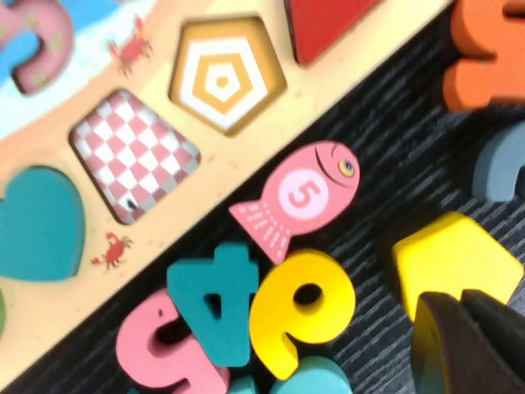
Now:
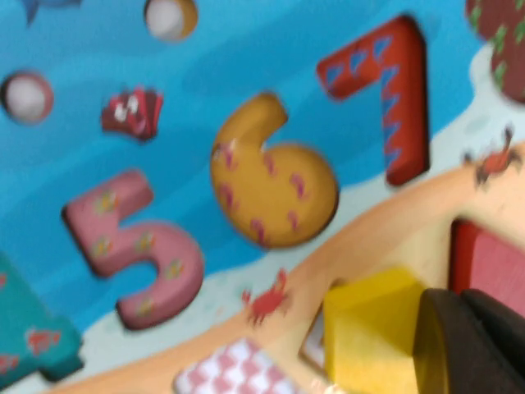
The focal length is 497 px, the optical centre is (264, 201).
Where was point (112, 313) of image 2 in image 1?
[9, 80]
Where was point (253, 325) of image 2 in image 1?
[125, 74]
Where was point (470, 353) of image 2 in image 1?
on the gripper
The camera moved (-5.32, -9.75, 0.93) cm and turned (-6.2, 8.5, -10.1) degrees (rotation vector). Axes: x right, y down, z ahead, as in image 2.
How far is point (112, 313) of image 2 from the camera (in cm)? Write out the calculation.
Same point in image 1: (9, 80)
Lens distortion: small
With the camera's turn undone = (9, 80) rotated by (6.2, -8.5, 10.1) degrees = (-71, -50)
Disparity in y = -50 - 313 = -363 px
Pixels from centre = -50 - 201 = -251 px
Depth = (focal length · move down - pixels from centre · move ahead) / disparity = (497 · (-9.75) - (-251) · 0.93) / (-363) = (-4845.75 - (-233.43)) / (-363) = -4612.32 / (-363) = 12.7 cm
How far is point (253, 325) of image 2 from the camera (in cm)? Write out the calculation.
Same point in image 1: (125, 74)
Lens distortion: small
With the camera's turn undone = (125, 74) rotated by (6.2, -8.5, 10.1) degrees = (67, -25)
Disparity in y = -25 - 325 = -350 px
Pixels from centre = -25 - 201 = -226 px
Depth = (focal length · move down - pixels from centre · move ahead) / disparity = (497 · (-9.75) - (-226) · 0.93) / (-350) = (-4845.75 - (-210.18)) / (-350) = -4635.57 / (-350) = 13.2 cm
